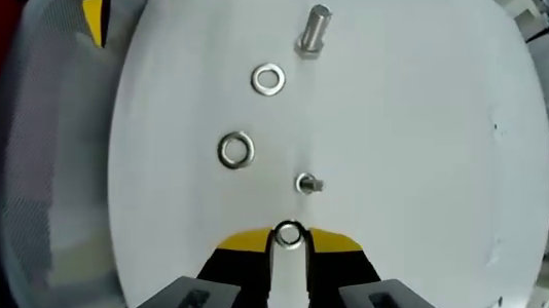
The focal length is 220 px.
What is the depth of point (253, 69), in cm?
22.9
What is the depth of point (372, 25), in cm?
25.7
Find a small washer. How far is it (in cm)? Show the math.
Pixel: (268, 68)
Endpoints: (256, 91), (280, 67)
Size in pixels = sqrt((280 - 256)**2 + (91 - 67)**2) = 34 px
Physical size ~ 3.6 cm
Distance = focal length * physical size / size in pixels = 220 * 3.6 / 34 = 23.3 cm
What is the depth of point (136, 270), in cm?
17.4
